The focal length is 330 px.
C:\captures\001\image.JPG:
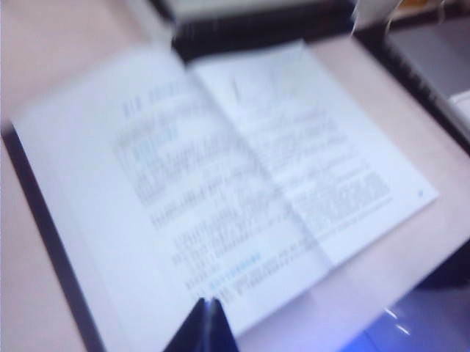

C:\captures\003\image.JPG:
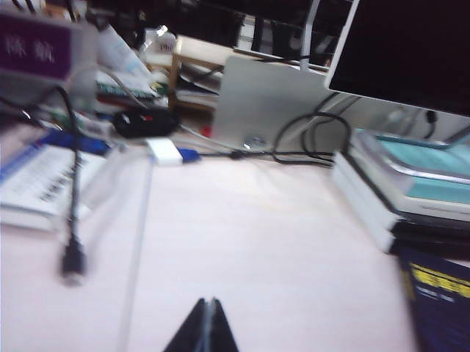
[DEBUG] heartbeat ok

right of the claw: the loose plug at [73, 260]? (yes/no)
no
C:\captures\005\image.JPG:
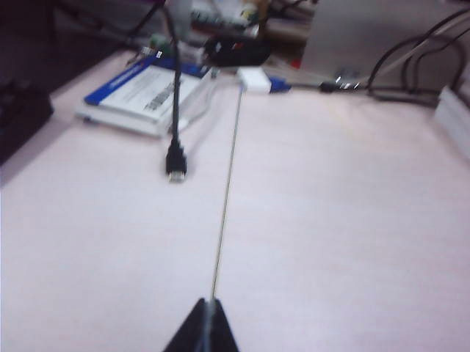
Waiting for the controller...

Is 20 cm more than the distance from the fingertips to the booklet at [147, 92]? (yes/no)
no
